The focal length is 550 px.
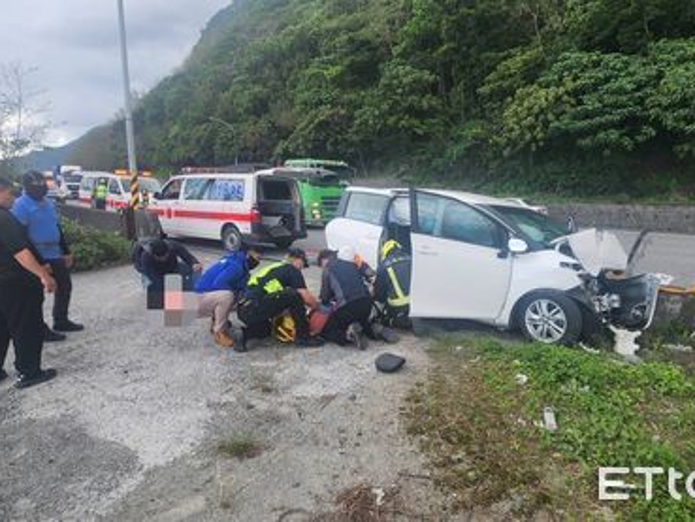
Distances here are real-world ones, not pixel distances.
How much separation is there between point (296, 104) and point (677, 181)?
57.4 ft

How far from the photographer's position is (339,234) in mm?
8127

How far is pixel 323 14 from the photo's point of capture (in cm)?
3071

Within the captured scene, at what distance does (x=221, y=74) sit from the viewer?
126 ft

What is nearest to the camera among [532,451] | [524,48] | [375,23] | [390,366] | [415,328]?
[532,451]

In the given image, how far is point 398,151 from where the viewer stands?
76.4ft

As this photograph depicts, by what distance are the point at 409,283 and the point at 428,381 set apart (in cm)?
151

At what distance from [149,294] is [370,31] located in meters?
21.3

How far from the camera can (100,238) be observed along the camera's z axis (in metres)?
11.0

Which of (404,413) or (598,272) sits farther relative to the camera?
(598,272)

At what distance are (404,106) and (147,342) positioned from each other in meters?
17.2

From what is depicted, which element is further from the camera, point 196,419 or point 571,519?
point 196,419

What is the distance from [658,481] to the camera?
282cm

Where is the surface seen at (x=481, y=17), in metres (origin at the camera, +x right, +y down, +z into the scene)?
(4.96, -8.97, 20.12)

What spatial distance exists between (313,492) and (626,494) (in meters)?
1.64

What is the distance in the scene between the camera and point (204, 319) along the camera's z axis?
21.5 feet

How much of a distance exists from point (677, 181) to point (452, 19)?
9851 millimetres

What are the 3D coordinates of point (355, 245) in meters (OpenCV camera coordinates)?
(0.12, -0.21, 7.79)

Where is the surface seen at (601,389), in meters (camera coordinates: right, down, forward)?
(1.86, 0.93, 3.93)

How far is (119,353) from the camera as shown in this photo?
564 centimetres

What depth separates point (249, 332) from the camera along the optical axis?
548 centimetres

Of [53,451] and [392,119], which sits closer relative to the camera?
[53,451]

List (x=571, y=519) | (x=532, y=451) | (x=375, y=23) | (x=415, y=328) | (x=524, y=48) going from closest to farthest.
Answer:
1. (x=571, y=519)
2. (x=532, y=451)
3. (x=415, y=328)
4. (x=524, y=48)
5. (x=375, y=23)
